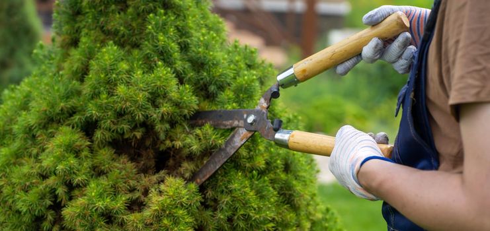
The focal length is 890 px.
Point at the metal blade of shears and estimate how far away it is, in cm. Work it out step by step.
Position in the image: (238, 132)
Edge pixels: (192, 178), (278, 90)
Size in pixels = √((278 − 192)² + (178 − 90)²) = 123 px
Actual size ≈ 22.2 cm
Distance = focal length × actual size / size in pixels = 890 × 22.2 / 123 = 160.6 cm
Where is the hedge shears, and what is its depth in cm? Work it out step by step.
Position in the image: (286, 81)
Edge pixels: (191, 180), (407, 20)
Size in pixels = √((407 − 191)² + (180 − 20)²) = 269 px
Actual size ≈ 47.6 cm
Distance = focal length × actual size / size in pixels = 890 × 47.6 / 269 = 157.5 cm
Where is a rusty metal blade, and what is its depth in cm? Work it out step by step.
Position in the image: (221, 118)
Edge pixels: (188, 120), (256, 113)
Size in pixels = √((256 − 188)² + (120 − 113)²) = 68 px
Actual size ≈ 12.4 cm
Distance = focal length × actual size / size in pixels = 890 × 12.4 / 68 = 162.3 cm
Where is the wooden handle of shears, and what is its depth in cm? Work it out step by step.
Position in the image: (343, 50)
Edge pixels: (280, 83), (407, 18)
Size in pixels = √((407 − 280)² + (83 − 18)²) = 143 px
Actual size ≈ 24.8 cm
Distance = focal length × actual size / size in pixels = 890 × 24.8 / 143 = 154.3 cm
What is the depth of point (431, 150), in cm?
129.9
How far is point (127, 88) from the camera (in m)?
1.591
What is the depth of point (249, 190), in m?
1.593
